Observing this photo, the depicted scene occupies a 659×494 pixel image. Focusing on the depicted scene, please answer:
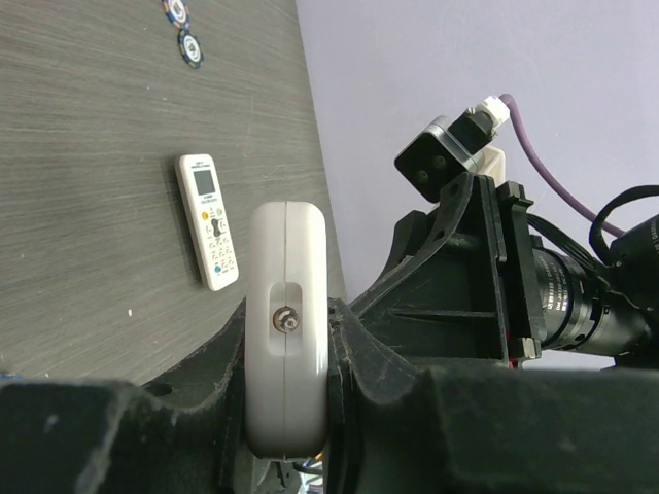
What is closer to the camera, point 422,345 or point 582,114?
point 422,345

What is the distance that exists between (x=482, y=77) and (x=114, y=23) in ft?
1.91

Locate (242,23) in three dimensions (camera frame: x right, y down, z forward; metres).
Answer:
(-0.116, -0.298, 0.584)

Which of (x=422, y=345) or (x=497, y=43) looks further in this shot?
(x=497, y=43)

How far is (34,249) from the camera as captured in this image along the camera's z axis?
276 millimetres

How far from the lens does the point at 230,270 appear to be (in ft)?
1.46

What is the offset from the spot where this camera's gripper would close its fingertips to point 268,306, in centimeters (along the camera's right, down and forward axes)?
(-0.1, -0.7, -6.0)

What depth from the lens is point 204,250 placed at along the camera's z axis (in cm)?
41.3

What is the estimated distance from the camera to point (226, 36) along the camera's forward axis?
1.766ft

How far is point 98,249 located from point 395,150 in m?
0.59

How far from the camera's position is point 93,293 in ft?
1.03

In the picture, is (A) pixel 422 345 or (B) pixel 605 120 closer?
(A) pixel 422 345

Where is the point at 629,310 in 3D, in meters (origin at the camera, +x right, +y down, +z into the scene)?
(0.166, 0.035, 0.254)

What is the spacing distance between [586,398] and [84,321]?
1.102 feet

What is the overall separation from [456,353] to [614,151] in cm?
66.1

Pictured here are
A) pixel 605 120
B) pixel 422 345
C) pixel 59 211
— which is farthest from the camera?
pixel 605 120

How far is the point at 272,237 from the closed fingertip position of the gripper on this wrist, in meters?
0.06

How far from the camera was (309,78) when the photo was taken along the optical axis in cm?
79.3

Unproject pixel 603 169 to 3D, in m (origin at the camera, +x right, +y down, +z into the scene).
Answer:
(0.427, -0.121, 0.713)

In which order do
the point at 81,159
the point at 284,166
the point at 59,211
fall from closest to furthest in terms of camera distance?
the point at 59,211
the point at 81,159
the point at 284,166

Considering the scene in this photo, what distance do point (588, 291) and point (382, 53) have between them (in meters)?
0.65

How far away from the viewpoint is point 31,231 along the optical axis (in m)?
0.28

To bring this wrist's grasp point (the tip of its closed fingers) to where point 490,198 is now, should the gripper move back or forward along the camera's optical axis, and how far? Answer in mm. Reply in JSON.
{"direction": "forward", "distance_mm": 80}

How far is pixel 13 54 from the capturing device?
27.8 cm

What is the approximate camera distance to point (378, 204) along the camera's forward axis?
82.5 centimetres

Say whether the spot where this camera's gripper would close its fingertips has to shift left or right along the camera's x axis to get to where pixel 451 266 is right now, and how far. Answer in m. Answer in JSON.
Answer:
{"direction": "right", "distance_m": 0.069}

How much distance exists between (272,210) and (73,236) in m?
0.27
